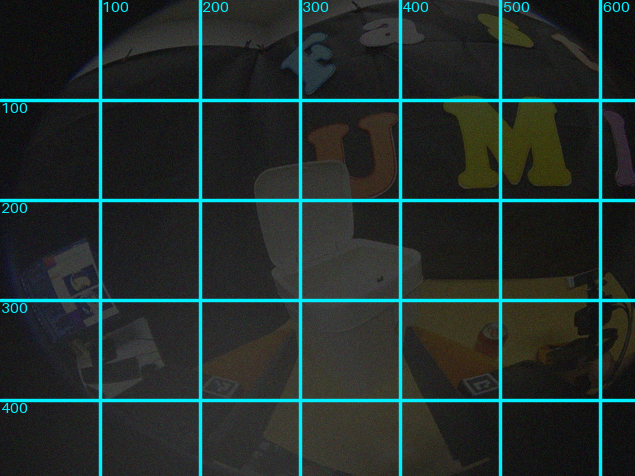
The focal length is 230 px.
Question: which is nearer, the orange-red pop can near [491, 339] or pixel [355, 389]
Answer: orange-red pop can near [491, 339]

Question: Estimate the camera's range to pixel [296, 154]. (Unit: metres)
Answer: 0.74

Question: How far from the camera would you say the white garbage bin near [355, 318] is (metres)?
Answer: 0.24

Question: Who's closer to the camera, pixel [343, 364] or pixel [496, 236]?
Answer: pixel [343, 364]

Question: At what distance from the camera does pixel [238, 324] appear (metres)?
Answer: 0.92

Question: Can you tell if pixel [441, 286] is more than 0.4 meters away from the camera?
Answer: Yep.

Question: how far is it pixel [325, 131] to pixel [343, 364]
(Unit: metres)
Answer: 0.71

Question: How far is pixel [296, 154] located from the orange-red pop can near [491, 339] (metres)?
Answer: 0.80

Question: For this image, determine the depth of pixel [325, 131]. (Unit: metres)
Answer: 0.66

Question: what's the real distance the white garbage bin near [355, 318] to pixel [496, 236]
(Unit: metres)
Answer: 0.49

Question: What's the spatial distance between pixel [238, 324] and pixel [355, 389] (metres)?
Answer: 0.75

